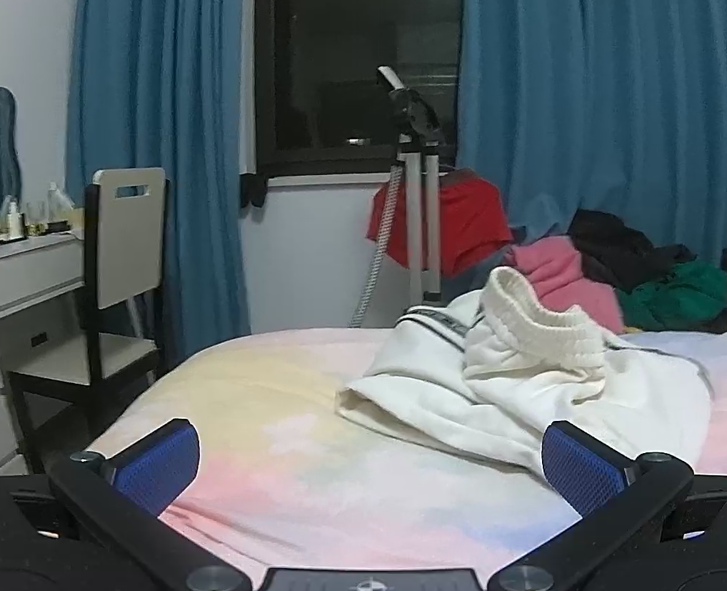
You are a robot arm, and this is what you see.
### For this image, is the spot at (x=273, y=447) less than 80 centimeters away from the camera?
yep

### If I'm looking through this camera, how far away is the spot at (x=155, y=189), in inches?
54.9 inches

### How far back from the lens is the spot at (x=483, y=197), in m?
1.426 meters

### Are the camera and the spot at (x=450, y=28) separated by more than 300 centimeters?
nope

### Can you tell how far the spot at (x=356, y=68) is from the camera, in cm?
183.8 centimeters

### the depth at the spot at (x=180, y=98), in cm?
172.8 centimeters

